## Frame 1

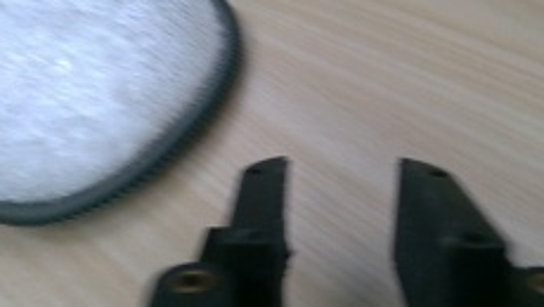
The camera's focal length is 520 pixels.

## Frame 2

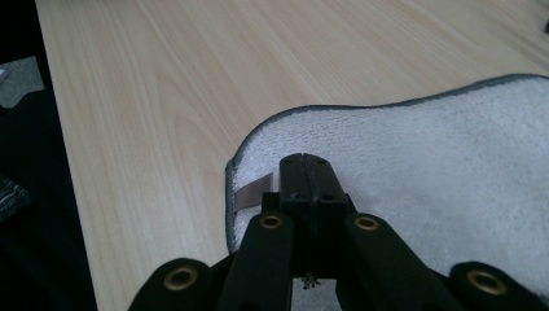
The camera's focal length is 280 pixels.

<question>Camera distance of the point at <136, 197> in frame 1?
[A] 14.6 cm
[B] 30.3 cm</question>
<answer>[A] 14.6 cm</answer>
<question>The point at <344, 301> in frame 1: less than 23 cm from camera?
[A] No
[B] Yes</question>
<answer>[B] Yes</answer>
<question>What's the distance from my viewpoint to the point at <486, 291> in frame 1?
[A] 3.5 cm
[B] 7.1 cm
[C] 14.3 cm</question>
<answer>[B] 7.1 cm</answer>
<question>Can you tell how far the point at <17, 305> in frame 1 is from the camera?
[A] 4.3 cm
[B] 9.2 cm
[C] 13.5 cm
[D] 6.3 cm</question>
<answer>[C] 13.5 cm</answer>
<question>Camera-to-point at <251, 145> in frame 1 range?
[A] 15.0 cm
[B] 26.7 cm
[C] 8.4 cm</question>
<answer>[A] 15.0 cm</answer>
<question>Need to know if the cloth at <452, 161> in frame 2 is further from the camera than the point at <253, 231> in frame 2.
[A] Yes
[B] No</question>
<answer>[A] Yes</answer>
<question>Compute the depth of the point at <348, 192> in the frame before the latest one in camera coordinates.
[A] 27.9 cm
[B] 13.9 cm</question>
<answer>[B] 13.9 cm</answer>
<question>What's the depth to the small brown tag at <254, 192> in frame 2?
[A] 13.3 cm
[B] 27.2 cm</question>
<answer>[A] 13.3 cm</answer>
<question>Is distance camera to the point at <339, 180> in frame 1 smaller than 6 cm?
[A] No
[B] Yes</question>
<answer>[A] No</answer>
